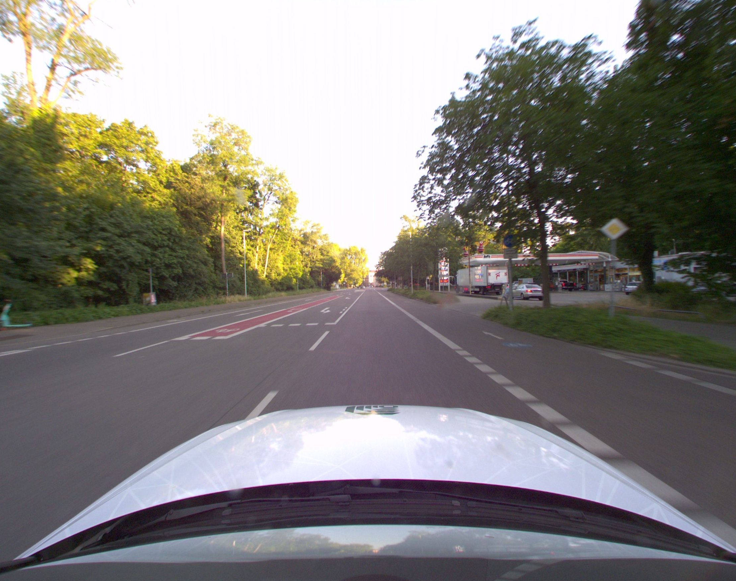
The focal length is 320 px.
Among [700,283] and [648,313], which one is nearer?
[648,313]

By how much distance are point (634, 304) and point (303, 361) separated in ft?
56.2

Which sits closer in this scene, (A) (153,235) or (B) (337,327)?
(B) (337,327)

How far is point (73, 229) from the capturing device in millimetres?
18713

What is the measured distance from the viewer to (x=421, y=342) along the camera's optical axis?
8.58m

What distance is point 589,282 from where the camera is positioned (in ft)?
157

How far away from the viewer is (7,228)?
40.2ft

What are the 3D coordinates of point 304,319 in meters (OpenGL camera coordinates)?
(-3.06, -1.32, -15.35)

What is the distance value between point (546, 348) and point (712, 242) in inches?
578

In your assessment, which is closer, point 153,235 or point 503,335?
point 503,335

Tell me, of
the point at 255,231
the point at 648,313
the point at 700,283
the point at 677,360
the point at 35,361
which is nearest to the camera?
the point at 677,360

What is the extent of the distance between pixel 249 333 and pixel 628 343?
10415mm

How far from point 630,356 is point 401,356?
4716 millimetres

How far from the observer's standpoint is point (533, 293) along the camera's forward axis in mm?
28758

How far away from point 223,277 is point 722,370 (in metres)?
37.3

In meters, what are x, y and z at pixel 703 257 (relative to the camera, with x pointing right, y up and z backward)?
(14.62, 1.45, -14.11)

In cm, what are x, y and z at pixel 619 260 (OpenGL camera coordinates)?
(1464, 173, -1883)

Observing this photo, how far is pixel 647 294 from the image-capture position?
1618 centimetres

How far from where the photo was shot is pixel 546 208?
1097 cm

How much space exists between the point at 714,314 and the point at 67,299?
96.4ft

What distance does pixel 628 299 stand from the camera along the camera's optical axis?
16.1m

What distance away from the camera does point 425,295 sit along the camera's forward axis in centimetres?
3197

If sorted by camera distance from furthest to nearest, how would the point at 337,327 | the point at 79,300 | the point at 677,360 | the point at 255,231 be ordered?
the point at 255,231 > the point at 79,300 > the point at 337,327 > the point at 677,360
